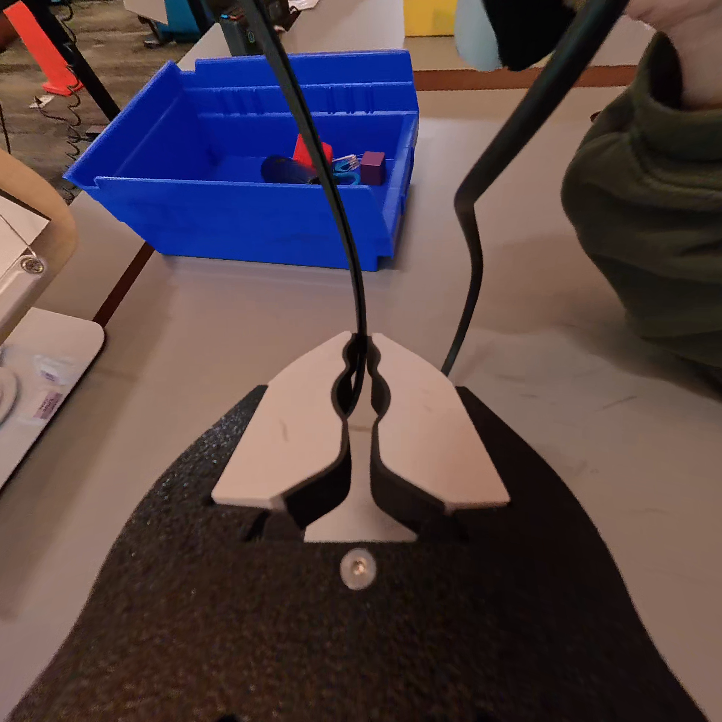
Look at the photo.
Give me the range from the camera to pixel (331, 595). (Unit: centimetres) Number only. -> 4.6
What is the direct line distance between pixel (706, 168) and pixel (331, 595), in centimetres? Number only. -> 17.8
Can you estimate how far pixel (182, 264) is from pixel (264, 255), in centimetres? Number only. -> 10.7
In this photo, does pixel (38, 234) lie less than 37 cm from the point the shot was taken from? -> Yep
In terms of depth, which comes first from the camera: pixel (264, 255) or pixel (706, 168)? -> pixel (706, 168)
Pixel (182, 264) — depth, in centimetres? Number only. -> 35.1
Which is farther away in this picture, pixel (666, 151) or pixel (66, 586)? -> pixel (66, 586)
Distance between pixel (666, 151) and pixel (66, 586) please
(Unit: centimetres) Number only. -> 42.2
